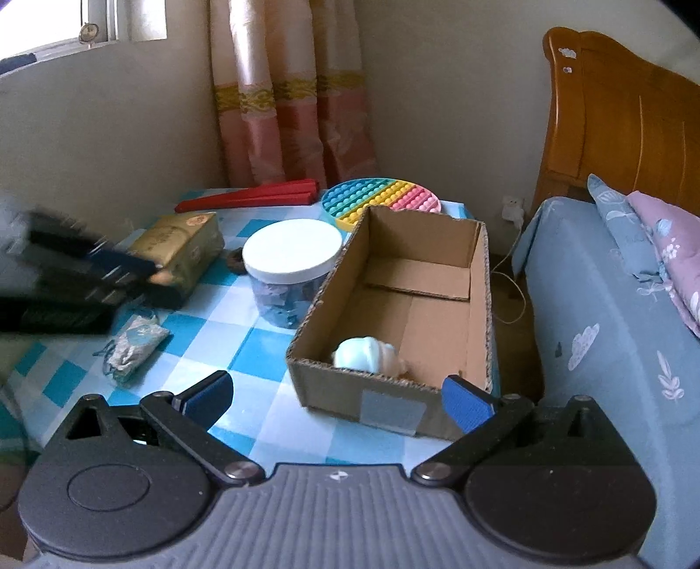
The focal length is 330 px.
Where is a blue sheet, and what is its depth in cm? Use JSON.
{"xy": [613, 338], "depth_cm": 44.9}
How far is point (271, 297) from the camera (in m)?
0.303
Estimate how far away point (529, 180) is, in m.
1.032
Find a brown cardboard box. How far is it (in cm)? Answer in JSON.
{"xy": [407, 281], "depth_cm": 35.9}
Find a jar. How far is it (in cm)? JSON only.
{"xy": [288, 258], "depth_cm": 29.4}
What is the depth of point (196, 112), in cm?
59.1
